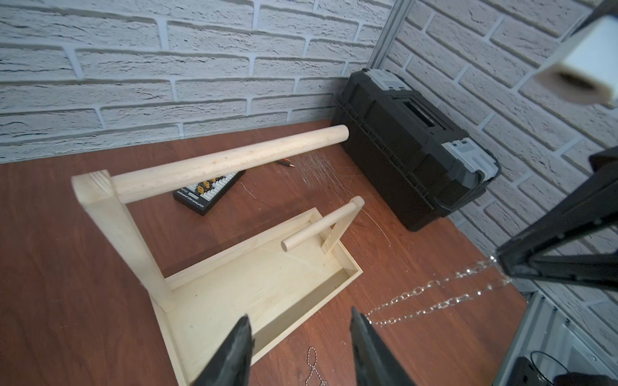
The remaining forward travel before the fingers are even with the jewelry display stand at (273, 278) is 9 inches.
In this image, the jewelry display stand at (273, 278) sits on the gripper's left.
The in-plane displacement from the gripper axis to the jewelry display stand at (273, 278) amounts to 2 inches to the left and 8 inches down.
